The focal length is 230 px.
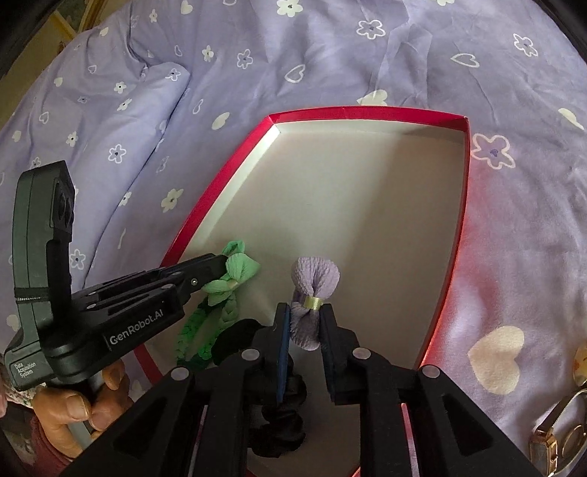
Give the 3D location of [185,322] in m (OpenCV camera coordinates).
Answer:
(-0.096, 0.072, 0.178)

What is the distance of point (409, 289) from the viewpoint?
116 millimetres

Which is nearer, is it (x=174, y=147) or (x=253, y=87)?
(x=253, y=87)

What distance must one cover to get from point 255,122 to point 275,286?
23.7 centimetres

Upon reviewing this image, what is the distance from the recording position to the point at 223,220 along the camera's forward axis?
8.72 inches

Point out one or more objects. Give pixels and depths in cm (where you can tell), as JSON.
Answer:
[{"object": "black scrunchie", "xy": [279, 421], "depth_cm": 9.4}, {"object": "box floor", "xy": [369, 188], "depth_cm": 16.4}, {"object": "gold watch", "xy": [561, 432]}, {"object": "pillow", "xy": [105, 116]}, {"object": "lilac hair tie", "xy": [313, 281]}]

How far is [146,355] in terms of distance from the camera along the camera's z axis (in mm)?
162

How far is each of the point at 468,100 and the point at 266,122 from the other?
0.727ft

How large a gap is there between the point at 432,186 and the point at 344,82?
19.7cm

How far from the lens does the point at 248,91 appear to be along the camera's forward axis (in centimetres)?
33.3

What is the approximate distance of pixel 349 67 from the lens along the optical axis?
0.24 m

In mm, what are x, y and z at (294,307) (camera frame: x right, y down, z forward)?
(0, 35, 113)

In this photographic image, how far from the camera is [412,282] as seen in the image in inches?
4.63

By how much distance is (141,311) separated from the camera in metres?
0.09

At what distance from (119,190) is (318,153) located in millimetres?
457

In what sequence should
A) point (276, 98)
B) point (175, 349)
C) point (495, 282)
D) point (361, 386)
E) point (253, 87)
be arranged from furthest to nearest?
1. point (253, 87)
2. point (276, 98)
3. point (175, 349)
4. point (495, 282)
5. point (361, 386)

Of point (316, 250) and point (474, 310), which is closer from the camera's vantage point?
point (474, 310)

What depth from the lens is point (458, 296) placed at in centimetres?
10.0
